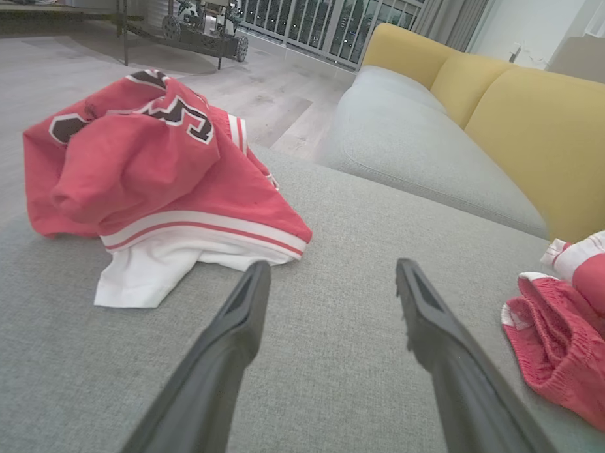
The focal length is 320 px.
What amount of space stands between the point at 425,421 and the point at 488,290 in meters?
0.177

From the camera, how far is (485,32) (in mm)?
2758

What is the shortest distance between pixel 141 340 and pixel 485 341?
10.53 inches

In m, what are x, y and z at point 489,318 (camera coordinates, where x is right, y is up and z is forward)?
(0.177, -0.087, 0.283)

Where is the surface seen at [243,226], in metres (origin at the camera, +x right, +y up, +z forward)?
(-0.045, 0.000, 0.254)

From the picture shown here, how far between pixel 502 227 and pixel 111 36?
2764mm

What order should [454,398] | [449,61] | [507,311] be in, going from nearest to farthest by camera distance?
[454,398], [507,311], [449,61]

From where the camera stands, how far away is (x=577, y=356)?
8.23 inches

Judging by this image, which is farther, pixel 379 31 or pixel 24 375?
pixel 379 31

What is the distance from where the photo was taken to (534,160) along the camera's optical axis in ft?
3.005

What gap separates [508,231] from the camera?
48.3 centimetres

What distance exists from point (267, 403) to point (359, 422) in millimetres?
59

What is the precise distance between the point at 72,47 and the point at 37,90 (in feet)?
2.492

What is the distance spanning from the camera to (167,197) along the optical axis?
0.208 m

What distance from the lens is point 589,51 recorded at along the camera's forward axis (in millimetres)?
1307

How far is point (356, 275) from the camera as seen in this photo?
0.288 metres

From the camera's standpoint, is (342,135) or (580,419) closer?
(580,419)

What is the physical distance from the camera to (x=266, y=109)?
77.38 inches

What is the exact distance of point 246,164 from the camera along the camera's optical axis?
25.6 centimetres

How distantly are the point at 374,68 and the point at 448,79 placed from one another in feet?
1.900

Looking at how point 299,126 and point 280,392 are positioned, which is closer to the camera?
point 280,392

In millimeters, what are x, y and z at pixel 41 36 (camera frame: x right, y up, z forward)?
(-1483, 1081, 1905)

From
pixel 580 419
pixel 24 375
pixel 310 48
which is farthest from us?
pixel 310 48
